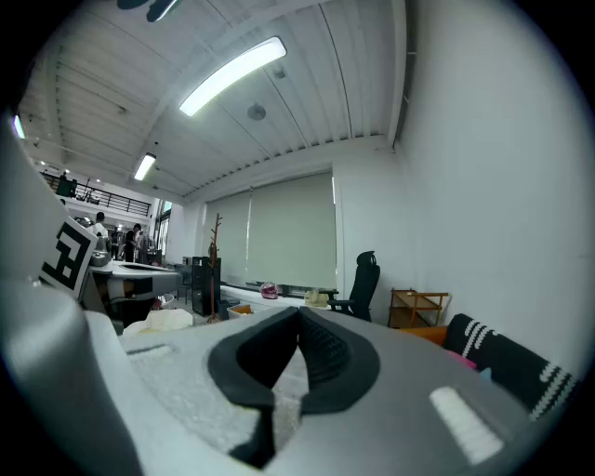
<question>Is point column 260, row 308 nearer than 3 ft to the camera or not?
(a) Yes
(b) No</question>
<answer>(b) No</answer>
<question>Estimate the true distance between point column 233, row 243 and point column 337, row 124.
(a) 9.2 ft
(b) 5.4 ft</question>
<answer>(a) 9.2 ft</answer>
<question>Give the depth of point column 233, row 243 relative to the camera.
(a) 15.8 ft
(b) 9.1 ft
(c) 5.2 ft</question>
<answer>(b) 9.1 ft</answer>
<question>How much distance separates the camera from point column 235, row 210?
(a) 9.5 ft
(b) 18.8 ft
(c) 2.4 ft
(d) 4.8 ft</question>
<answer>(a) 9.5 ft</answer>
<question>Let me check the distance from point column 260, row 308 to point column 338, row 177.
(a) 11.8 ft
(b) 7.7 ft</question>
<answer>(b) 7.7 ft</answer>
